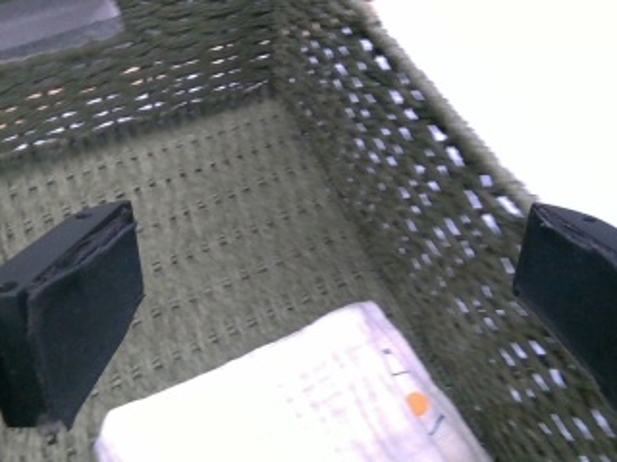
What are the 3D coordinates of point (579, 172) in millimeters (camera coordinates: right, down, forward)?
(185, -40, 288)

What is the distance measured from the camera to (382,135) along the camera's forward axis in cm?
18.6

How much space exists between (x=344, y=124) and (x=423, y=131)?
0.219 feet

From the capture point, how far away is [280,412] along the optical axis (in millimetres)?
180

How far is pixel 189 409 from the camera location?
177 mm

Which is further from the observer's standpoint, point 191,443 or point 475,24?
point 475,24

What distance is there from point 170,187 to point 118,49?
0.084 meters

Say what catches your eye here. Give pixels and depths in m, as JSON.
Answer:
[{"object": "basket floor", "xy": [222, 214], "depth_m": 0.251}, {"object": "cloth", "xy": [307, 395], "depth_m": 0.183}]

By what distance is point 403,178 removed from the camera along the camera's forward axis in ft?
0.592

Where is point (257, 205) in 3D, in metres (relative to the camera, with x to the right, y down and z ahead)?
(-0.031, -0.016, 0.255)

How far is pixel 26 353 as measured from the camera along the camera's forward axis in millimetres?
62

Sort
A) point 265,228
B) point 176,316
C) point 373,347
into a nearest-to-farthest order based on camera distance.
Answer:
point 373,347 → point 176,316 → point 265,228

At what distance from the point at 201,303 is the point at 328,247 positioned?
78 millimetres

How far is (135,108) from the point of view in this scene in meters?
0.274

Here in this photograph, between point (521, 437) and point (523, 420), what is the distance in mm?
10

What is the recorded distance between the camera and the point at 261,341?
215 mm

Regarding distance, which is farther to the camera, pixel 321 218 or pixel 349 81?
pixel 321 218

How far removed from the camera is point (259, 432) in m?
0.176
